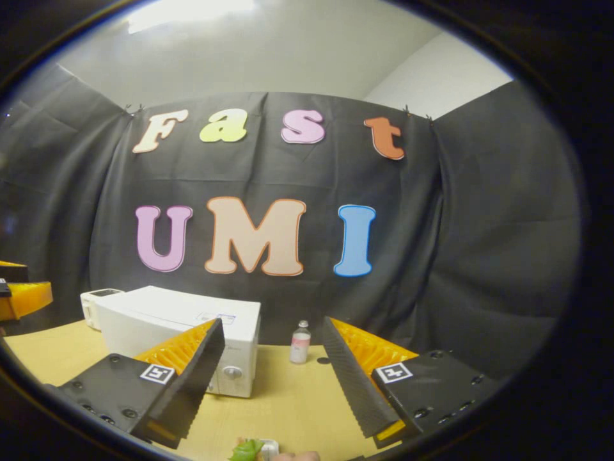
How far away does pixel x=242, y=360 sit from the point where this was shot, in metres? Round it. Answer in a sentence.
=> Seen from the camera, pixel x=242, y=360 lies at a depth of 0.35 metres.
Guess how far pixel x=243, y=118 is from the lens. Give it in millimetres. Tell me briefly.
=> Along the camera's viewing axis, pixel x=243, y=118 is 792 millimetres out.
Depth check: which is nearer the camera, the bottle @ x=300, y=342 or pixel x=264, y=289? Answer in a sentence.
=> In the depth comparison of the bottle @ x=300, y=342 and pixel x=264, y=289, the closer one is the bottle @ x=300, y=342.
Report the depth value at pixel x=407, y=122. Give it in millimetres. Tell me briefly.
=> Pixel x=407, y=122 sits 888 millimetres from the camera.
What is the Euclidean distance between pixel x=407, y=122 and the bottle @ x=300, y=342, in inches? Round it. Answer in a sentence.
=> The vector from pixel x=407, y=122 to the bottle @ x=300, y=342 has a length of 50 inches.
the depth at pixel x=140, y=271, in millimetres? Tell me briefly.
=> The range from the camera to pixel x=140, y=271 is 645 millimetres.
